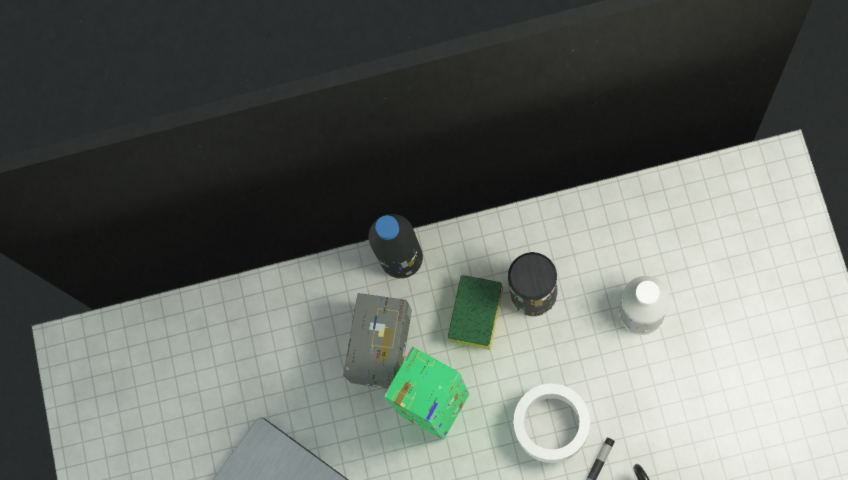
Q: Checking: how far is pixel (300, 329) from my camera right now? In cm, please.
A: Its depth is about 203 cm.
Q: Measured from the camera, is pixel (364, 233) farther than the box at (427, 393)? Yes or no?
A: Yes
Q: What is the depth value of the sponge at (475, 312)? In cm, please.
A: I'd estimate 198 cm.
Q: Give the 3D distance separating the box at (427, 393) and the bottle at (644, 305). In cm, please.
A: Somewhere around 32 cm.
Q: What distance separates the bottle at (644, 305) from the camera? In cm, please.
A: 187 cm or so.
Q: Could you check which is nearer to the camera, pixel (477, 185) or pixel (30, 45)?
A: Closer: pixel (477, 185)
